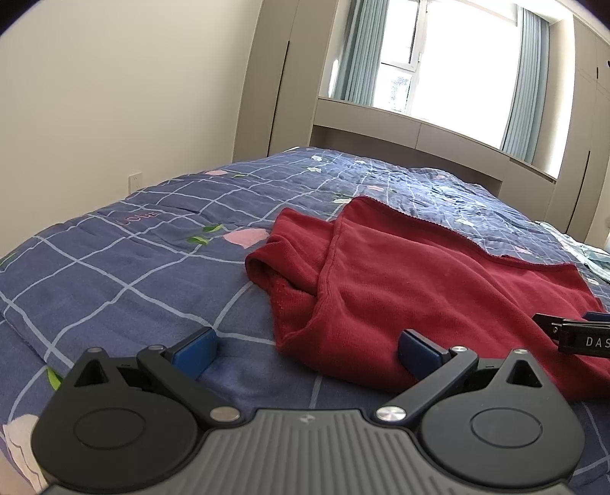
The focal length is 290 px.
Estimate the distance from the camera to the dark red knit garment located at (x=412, y=282).
[1] 20 centimeters
[2] 9 centimeters
[3] 44 centimeters
1
The blue checked bedspread located at (x=126, y=267) farther than the spot at (x=474, y=387) by?
[1] 5 centimeters
[2] 10 centimeters
[3] 21 centimeters
[4] 2 centimeters
2
How far is the spot at (x=437, y=165) from me, looking through this camera?
[1] 177 centimeters
[2] 84 centimeters
1
quick check: the spot at (x=362, y=173) or the spot at (x=262, y=88) closer to cam?
[1] the spot at (x=262, y=88)
[2] the spot at (x=362, y=173)
2
Along the viewing direction, how far away is the spot at (x=234, y=63)?
[1] 148 centimeters
[2] 76 centimeters
[3] 561 centimeters
[4] 288 centimeters
1
Which is farther out, the spot at (x=265, y=294) or the spot at (x=112, y=101)?
[1] the spot at (x=112, y=101)
[2] the spot at (x=265, y=294)
1
How far does the blue checked bedspread located at (x=126, y=267) sit from the dark red knit garment located at (x=412, y=282)?
[1] 12 centimeters
[2] 40 centimeters
[3] 22 centimeters
[4] 75 centimeters
3
